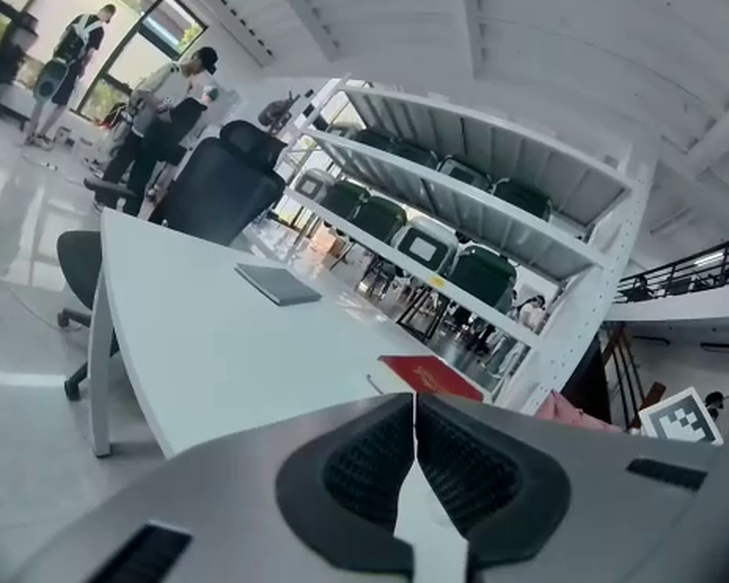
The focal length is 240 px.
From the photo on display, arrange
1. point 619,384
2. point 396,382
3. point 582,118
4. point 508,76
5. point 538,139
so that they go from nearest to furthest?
point 396,382
point 538,139
point 582,118
point 508,76
point 619,384

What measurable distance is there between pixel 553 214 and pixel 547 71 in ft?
4.200

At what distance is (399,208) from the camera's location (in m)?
1.289

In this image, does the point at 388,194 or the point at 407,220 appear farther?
the point at 388,194

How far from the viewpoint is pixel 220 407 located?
231mm

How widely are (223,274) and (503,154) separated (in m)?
1.508

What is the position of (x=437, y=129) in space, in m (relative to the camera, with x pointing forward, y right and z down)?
(1.329, 0.449, -1.084)

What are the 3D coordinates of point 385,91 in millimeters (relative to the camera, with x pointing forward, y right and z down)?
(1267, 85, -1305)

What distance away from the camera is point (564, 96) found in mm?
1156

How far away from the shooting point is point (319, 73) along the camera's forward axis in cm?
273.8

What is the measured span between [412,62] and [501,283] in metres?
2.516

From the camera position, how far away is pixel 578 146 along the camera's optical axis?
125.1 centimetres

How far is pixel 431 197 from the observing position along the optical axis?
136.7 cm

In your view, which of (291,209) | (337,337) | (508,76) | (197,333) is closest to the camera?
(197,333)

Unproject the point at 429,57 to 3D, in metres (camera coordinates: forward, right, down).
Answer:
(1.650, 0.522, -2.289)

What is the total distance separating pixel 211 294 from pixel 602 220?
1.986 meters

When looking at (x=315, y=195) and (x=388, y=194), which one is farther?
(x=388, y=194)

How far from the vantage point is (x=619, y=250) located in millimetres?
620

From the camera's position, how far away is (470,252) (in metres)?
1.048

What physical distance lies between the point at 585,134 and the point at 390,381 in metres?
2.287

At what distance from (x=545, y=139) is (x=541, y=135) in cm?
2.9

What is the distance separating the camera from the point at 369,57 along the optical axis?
207.4cm
